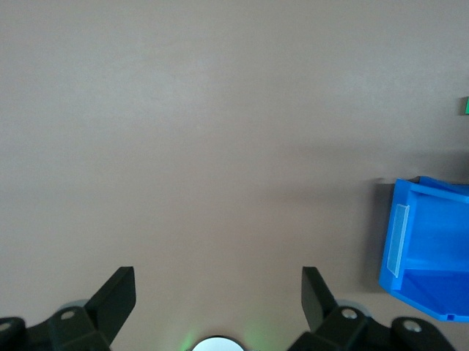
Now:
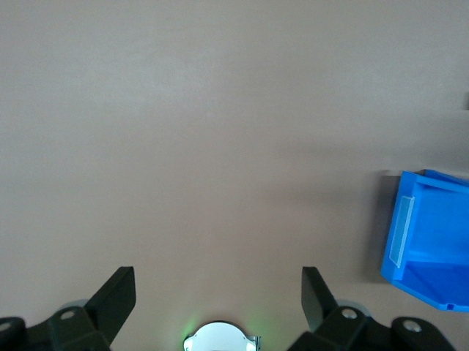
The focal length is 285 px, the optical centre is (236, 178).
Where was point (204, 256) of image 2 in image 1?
[199, 270]
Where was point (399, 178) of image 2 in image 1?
[393, 186]
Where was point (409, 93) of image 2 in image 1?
[400, 101]
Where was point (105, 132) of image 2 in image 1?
[96, 149]
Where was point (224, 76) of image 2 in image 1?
[213, 89]
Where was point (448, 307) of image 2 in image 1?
[449, 318]
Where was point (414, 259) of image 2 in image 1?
[412, 268]
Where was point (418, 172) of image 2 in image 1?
[413, 179]
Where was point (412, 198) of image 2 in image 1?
[407, 206]
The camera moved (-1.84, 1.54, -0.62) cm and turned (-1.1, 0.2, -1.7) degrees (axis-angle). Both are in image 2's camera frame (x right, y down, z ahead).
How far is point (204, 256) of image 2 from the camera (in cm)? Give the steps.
Match in image 1: (199, 270)
Lens distortion: small
With the camera's turn undone = (199, 270) rotated by (1.1, -0.2, 1.7) degrees = (196, 263)
Parallax in x = 196 - 204 = -8 px, too small to triangulate
Depth by eye: about 68.7 cm
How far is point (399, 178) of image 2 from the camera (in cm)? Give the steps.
Match in image 1: (393, 186)
Lens distortion: small
With the camera's turn undone = (393, 186) rotated by (1.1, -0.2, 1.7) degrees = (391, 185)
Parallax in x = 391 - 399 = -8 px, too small to triangulate
Depth by eye: about 62.0 cm
